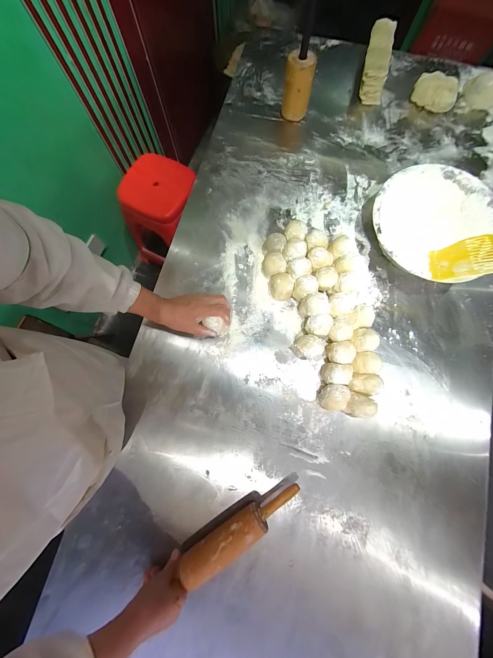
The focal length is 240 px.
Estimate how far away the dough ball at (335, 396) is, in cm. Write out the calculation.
Edges: (316, 397), (350, 397)
Actual size ~ 6.9 cm
Apparent size = 350 - 316 = 34 px
Distance = focal length * actual size / apparent size = 240 * 6.9 / 34 = 48.7 cm
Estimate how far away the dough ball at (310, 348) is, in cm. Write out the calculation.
Edges: (292, 347), (325, 347)
Actual size ~ 7.1 cm
Apparent size = 325 - 292 = 33 px
Distance = focal length * actual size / apparent size = 240 * 7.1 / 33 = 51.6 cm
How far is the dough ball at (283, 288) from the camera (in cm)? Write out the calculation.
Edges: (281, 272), (281, 301)
Actual size ~ 6.6 cm
Apparent size = 301 - 272 = 29 px
Distance = focal length * actual size / apparent size = 240 * 6.6 / 29 = 54.6 cm
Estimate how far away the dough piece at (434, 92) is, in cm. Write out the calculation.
Edges: (414, 85), (456, 100)
Actual size ~ 12.5 cm
Apparent size = sqrt((456 - 414)**2 + (100 - 85)**2) = 45 px
Distance = focal length * actual size / apparent size = 240 * 12.5 / 45 = 66.7 cm
